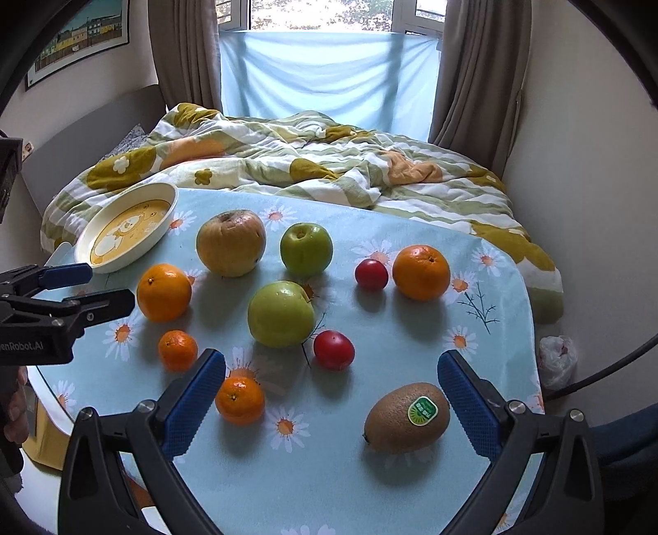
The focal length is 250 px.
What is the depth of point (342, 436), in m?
0.165
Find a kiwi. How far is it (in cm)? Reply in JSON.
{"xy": [412, 415], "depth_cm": 14.3}
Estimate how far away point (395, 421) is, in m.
0.143
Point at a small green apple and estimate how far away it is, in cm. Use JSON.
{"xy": [279, 312], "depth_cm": 18.0}
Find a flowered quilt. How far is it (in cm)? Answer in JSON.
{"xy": [195, 154], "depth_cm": 77.8}
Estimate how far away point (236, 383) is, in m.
0.160
